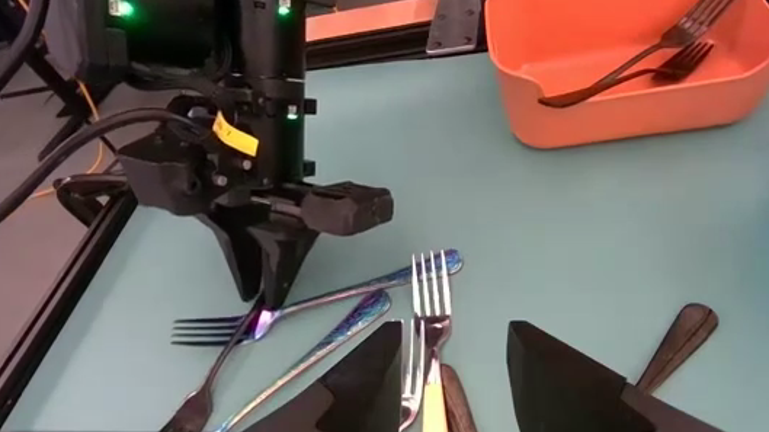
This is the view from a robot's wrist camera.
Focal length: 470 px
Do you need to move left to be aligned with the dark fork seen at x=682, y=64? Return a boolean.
False
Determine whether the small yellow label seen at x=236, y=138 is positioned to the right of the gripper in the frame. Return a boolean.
False
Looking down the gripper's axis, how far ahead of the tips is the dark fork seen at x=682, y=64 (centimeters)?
The dark fork seen at x=682, y=64 is 32.4 centimeters ahead.
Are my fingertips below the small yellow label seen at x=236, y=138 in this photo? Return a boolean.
True.
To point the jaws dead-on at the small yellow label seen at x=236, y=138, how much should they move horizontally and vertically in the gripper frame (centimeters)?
You'd move 10.6 centimeters left and 2.9 centimeters up.
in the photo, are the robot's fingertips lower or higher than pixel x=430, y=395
The robot's fingertips are higher in the photo.
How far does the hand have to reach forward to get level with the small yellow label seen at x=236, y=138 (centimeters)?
That'd be 16.6 centimeters.
